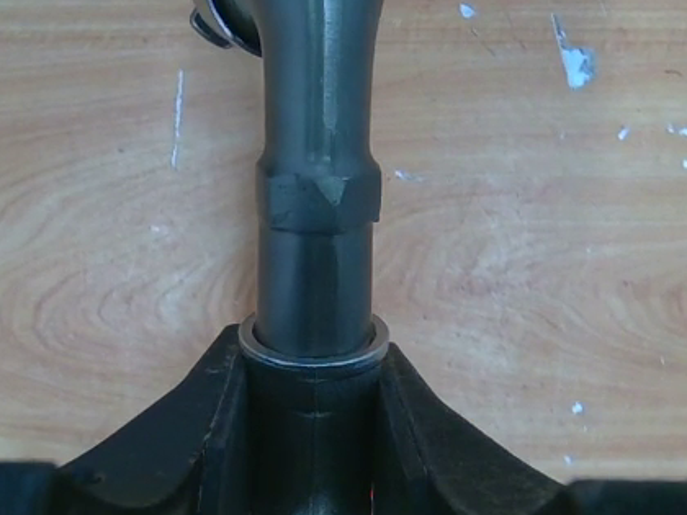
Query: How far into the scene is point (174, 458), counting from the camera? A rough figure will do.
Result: ~0.08 meters
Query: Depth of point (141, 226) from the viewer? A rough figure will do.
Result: ~0.17 meters
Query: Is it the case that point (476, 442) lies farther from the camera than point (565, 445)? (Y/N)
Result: N
